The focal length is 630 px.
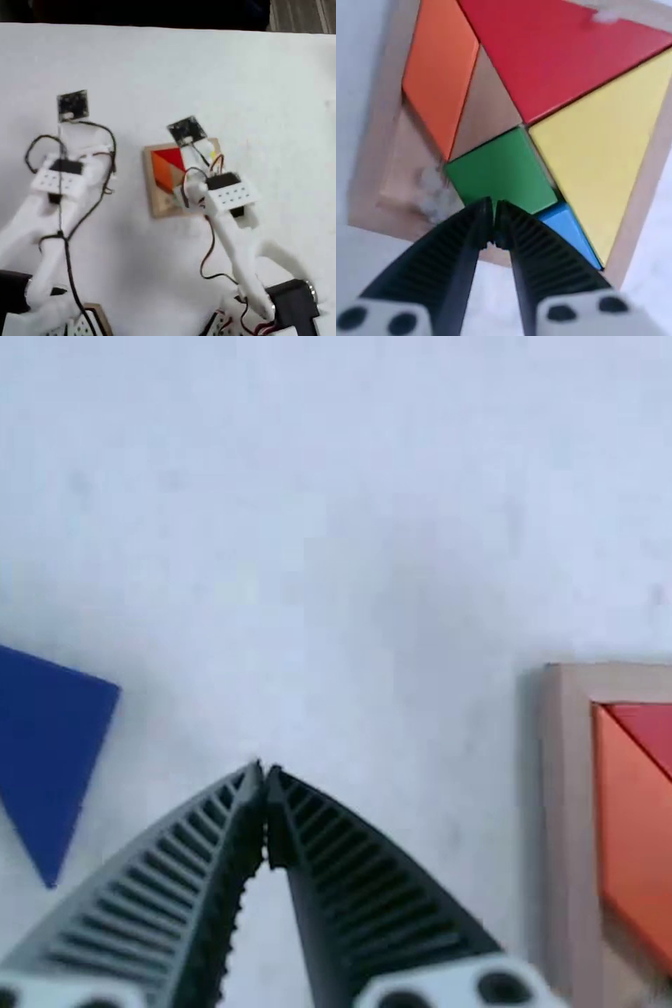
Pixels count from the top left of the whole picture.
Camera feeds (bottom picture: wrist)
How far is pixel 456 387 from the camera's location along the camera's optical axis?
0.547ft

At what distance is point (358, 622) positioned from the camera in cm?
15.8

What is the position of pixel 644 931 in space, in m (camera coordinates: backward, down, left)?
(-0.162, 0.065, -0.077)

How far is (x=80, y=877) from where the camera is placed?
0.463 ft

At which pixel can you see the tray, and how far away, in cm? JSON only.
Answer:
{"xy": [562, 812], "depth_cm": 16.0}

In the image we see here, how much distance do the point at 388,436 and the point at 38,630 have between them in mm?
98

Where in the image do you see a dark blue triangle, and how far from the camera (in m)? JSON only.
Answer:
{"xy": [17, 722], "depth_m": 0.133}

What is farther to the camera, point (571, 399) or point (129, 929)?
point (571, 399)

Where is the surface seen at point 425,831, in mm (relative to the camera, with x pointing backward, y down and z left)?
(-158, 39, -22)

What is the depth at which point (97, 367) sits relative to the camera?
14.7 centimetres

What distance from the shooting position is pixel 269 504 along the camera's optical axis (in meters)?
0.155

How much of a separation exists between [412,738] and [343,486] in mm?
65

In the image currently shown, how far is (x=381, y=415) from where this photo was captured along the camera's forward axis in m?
0.162

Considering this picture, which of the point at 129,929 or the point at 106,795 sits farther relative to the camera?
the point at 106,795

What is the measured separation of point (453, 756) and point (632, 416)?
10.6cm

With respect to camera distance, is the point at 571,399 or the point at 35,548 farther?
the point at 571,399

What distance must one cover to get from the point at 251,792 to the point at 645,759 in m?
0.106

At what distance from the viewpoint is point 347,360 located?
16.1cm

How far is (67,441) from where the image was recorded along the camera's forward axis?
0.145m
